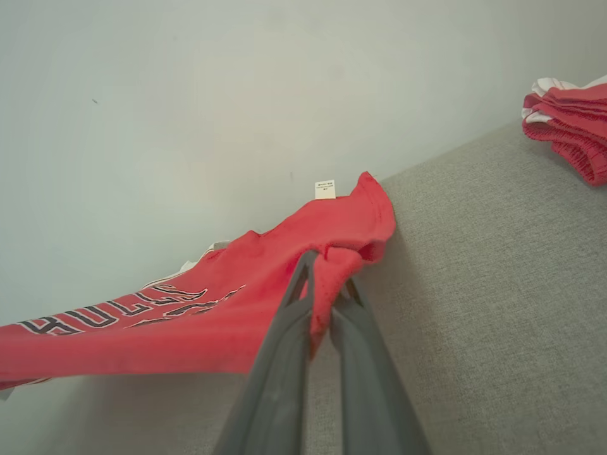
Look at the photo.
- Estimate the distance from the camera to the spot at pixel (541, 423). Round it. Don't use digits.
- Twelve centimetres.
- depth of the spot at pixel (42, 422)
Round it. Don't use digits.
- Thirty-six centimetres.
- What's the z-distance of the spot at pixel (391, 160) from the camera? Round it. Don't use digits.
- Forty-nine centimetres.
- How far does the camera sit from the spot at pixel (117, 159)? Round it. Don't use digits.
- Fifty-four centimetres.
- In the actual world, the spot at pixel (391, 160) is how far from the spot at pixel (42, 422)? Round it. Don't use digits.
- Fifty-seven centimetres.
